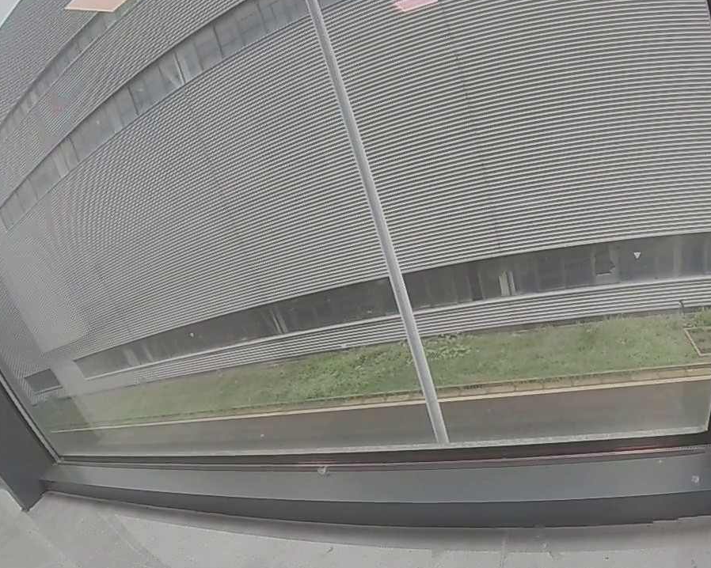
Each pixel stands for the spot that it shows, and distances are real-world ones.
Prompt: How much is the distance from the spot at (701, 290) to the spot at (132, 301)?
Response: 73.9 cm.

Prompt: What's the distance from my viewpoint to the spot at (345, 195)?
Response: 44.4 cm.

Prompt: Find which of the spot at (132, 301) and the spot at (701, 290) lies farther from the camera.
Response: The spot at (132, 301).

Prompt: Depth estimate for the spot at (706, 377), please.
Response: 34.6 cm.

